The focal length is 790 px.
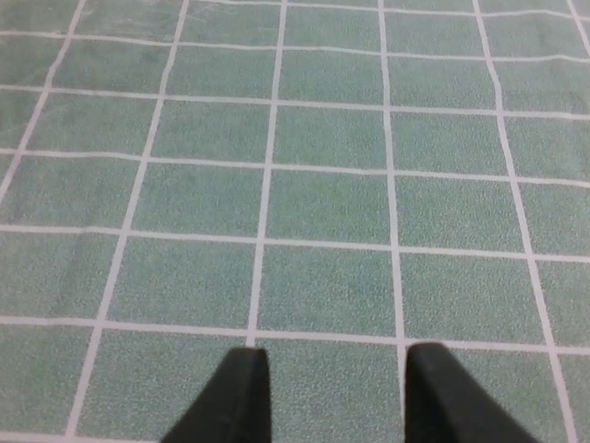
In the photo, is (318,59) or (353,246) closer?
(353,246)

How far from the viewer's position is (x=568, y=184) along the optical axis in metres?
0.308

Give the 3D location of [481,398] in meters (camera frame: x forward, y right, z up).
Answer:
(0.095, 0.022, -0.021)

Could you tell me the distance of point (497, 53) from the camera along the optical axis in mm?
367

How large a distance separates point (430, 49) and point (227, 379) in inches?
11.39

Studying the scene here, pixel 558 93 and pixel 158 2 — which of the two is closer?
pixel 558 93

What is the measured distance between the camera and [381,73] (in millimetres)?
353

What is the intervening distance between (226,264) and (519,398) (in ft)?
0.344

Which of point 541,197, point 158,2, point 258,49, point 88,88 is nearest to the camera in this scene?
point 541,197

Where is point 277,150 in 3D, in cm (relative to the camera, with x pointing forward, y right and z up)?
(31.6, -0.7, 2.8)

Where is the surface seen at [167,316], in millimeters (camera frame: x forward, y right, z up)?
(259, -41, -31)

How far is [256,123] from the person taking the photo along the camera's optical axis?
0.328 meters

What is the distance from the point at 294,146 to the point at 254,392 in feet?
0.731

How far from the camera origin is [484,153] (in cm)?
31.9

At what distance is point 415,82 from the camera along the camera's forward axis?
35.0 cm

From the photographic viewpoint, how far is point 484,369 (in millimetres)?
249

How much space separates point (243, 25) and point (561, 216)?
173 mm

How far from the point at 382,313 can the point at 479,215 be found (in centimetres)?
6.1

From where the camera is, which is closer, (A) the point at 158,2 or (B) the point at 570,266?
(B) the point at 570,266

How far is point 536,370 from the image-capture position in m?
0.250

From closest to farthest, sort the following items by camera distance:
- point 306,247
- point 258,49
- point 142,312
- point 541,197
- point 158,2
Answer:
point 142,312, point 306,247, point 541,197, point 258,49, point 158,2

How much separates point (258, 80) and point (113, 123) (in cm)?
6.6

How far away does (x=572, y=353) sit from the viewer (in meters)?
0.255
